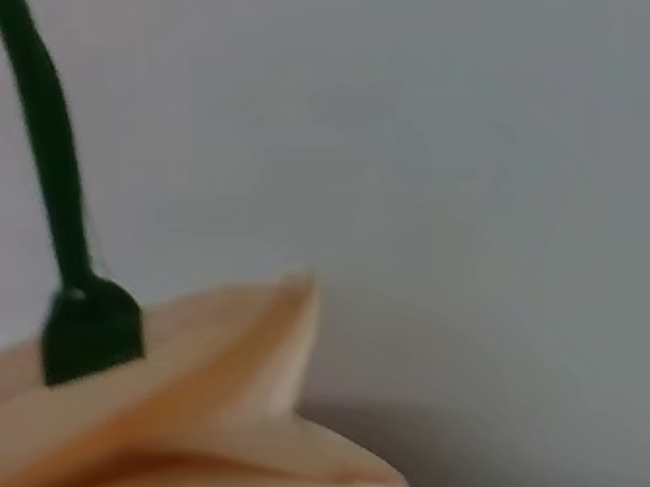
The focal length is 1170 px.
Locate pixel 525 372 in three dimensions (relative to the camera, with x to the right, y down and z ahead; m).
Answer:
(0.089, 0.057, 0.517)

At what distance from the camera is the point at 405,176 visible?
0.523 metres

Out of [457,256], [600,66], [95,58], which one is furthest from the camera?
[95,58]

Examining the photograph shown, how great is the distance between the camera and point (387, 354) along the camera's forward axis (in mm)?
573

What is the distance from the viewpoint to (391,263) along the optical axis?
1.800ft

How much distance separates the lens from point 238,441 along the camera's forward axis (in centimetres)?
50.9

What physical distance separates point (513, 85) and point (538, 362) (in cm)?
12.4

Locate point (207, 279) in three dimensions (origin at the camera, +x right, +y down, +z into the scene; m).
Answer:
(-0.065, 0.020, 0.653)

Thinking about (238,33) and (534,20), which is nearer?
(534,20)

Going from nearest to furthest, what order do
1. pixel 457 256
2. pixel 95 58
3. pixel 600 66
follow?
1. pixel 600 66
2. pixel 457 256
3. pixel 95 58

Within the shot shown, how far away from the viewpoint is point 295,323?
480 mm

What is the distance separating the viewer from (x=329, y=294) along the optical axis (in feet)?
1.925

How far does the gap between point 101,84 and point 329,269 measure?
178 millimetres

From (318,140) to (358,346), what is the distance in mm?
108

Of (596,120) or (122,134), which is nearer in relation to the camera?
(596,120)

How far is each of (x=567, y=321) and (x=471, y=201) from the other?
0.066m

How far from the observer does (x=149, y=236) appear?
2.213 ft

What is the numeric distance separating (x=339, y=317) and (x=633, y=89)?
21.3 centimetres

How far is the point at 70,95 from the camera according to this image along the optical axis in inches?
26.76

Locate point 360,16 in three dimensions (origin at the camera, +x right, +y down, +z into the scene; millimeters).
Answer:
(16, -98, 509)

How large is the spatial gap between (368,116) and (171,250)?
0.604ft

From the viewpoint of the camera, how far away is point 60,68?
2.222 feet

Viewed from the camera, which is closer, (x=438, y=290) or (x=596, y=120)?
(x=596, y=120)
